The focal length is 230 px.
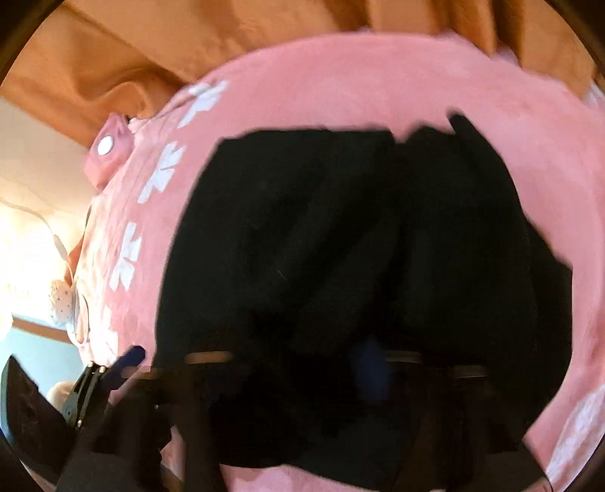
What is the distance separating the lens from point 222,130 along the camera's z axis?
0.201 metres

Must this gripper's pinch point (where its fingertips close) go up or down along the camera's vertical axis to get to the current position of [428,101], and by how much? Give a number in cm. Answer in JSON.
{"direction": "up", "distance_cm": 14.4}

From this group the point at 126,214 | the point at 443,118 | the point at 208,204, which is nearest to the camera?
the point at 443,118

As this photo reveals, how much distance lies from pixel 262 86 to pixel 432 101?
0.558 ft

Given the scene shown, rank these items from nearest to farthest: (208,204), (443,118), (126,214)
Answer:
(443,118) < (208,204) < (126,214)

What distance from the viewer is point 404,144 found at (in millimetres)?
129

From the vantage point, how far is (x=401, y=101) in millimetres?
133

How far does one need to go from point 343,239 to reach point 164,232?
0.176m

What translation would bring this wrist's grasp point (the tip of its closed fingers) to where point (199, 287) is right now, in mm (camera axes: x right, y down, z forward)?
(-74, -11, 16)

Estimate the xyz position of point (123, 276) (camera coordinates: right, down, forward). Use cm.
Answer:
(-22.1, 3.0, 21.3)

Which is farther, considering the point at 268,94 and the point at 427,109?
the point at 268,94

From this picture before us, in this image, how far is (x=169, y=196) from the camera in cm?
20.9

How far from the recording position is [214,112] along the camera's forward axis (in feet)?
0.724

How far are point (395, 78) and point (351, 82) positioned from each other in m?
0.037

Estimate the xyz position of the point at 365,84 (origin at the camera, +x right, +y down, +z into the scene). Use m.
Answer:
(0.048, -0.136, 0.149)

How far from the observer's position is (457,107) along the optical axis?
0.116m

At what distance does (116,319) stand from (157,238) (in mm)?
123

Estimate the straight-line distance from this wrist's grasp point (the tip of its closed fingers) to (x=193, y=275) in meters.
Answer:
0.085

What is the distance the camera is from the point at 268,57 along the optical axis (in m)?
0.213

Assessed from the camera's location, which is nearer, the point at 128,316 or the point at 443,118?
the point at 443,118

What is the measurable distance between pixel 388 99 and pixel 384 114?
0.018 metres

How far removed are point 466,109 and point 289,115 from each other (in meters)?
0.141

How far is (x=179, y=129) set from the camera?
0.247 metres

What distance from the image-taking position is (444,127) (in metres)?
0.119

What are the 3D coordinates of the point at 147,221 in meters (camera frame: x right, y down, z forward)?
(-0.180, -0.033, 0.216)

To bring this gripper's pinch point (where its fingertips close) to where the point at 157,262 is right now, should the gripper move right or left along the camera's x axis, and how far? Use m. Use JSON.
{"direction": "left", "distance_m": 0.144}

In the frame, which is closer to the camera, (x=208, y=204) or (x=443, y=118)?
(x=443, y=118)
